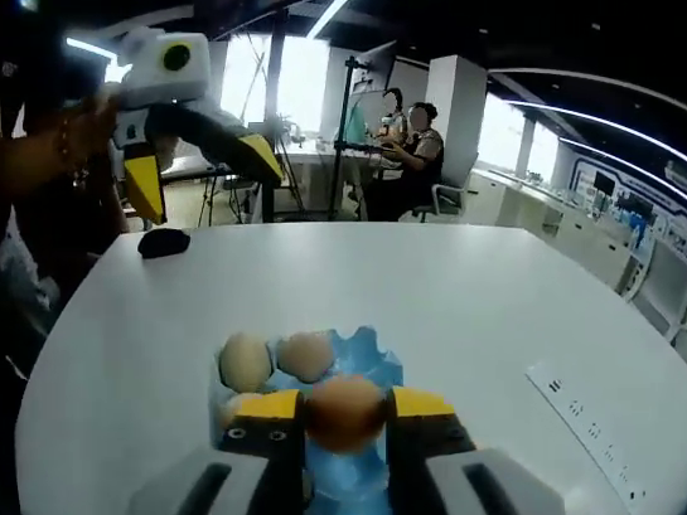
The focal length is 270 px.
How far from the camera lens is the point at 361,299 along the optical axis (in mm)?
333

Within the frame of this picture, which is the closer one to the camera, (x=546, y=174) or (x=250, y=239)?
(x=250, y=239)

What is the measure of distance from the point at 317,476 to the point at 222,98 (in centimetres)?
440.0

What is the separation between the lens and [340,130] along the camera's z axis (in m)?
1.553

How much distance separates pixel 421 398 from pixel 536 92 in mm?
5900

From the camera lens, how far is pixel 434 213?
1824 mm

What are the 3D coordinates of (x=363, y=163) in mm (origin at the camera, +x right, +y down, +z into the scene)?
(146, -692, 1847)

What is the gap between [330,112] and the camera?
12.524ft

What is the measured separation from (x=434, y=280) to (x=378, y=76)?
4.730 feet

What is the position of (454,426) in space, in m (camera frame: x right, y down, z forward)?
(0.035, 0.054, 0.067)

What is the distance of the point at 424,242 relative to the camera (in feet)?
1.738

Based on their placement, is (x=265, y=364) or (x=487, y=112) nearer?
(x=265, y=364)

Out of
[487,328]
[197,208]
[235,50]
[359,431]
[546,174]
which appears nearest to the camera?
[359,431]

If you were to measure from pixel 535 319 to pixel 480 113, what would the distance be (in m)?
4.439

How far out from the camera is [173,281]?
0.309 meters

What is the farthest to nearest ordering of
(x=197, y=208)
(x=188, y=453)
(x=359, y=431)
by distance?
1. (x=197, y=208)
2. (x=188, y=453)
3. (x=359, y=431)

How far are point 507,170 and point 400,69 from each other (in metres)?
3.113

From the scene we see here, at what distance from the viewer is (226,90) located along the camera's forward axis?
123.77 inches

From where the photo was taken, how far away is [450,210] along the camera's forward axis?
1.842 meters

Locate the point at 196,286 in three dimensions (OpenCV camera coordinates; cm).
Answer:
(-19.4, 3.7, 30.8)

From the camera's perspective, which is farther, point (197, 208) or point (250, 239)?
point (197, 208)

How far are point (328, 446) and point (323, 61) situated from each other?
4.627m

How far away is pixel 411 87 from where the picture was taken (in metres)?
3.911
